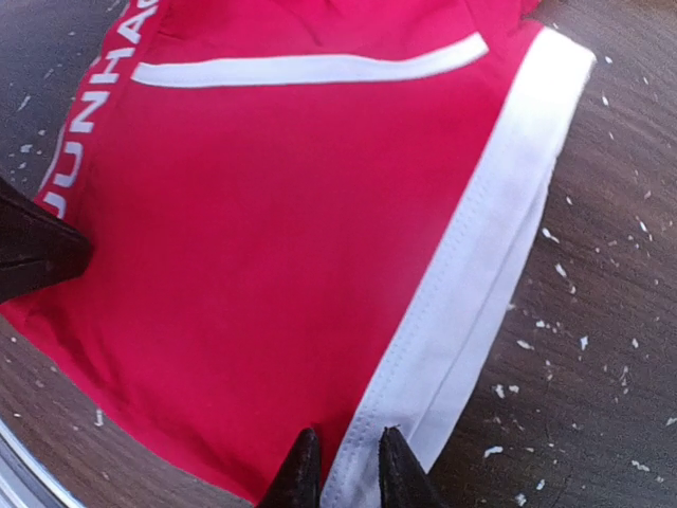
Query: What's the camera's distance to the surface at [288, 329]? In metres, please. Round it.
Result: Depth: 0.10 metres.
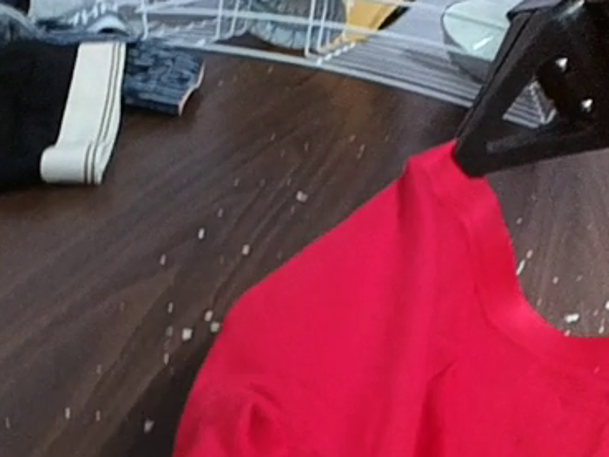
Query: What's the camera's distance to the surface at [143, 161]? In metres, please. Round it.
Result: Depth: 0.33 metres.
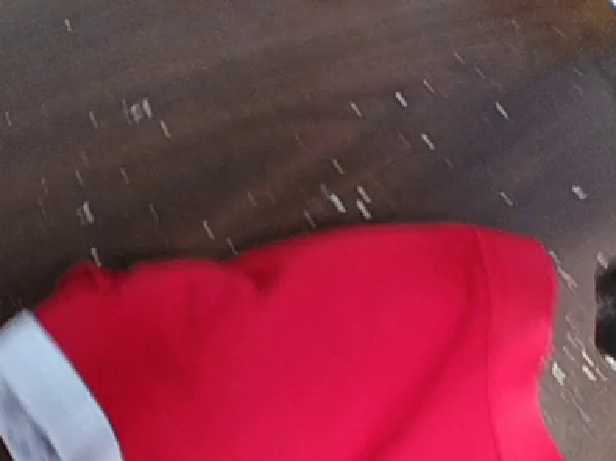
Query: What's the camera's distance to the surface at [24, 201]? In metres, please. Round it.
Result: Depth: 0.19 metres.
